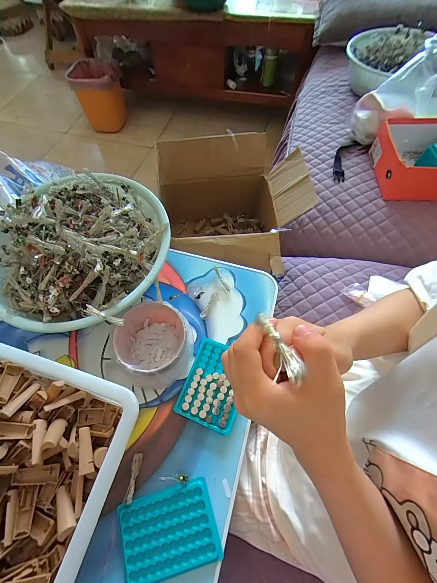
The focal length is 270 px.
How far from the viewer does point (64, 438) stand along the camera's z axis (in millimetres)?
317

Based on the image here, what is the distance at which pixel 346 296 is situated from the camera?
1.979ft

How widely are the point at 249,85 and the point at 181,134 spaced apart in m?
0.54

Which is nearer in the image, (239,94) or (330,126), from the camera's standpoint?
(330,126)

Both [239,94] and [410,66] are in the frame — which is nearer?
[410,66]

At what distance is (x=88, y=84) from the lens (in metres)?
1.33

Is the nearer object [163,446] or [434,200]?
[163,446]

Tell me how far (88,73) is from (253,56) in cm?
89.2

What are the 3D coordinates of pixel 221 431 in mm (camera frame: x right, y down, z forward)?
(3, 216, 420)

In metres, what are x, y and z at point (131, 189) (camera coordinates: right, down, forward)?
(-0.173, -0.199, 0.518)

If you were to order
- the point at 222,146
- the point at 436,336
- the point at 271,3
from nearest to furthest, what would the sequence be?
1. the point at 436,336
2. the point at 222,146
3. the point at 271,3

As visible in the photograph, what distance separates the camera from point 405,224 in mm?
678

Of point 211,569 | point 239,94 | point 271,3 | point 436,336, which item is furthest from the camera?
point 239,94

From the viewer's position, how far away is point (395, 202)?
694 millimetres

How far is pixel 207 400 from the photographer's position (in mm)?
437

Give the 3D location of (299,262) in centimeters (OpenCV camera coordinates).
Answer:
(19.9, -7.3, 69.2)

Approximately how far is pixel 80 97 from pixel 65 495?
1.75m

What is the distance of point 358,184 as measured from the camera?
2.376 ft

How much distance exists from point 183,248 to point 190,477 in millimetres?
413

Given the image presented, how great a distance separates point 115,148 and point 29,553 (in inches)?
64.69

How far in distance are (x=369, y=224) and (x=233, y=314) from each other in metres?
0.43

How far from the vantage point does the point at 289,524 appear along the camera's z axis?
0.38m

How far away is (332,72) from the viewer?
0.98 metres
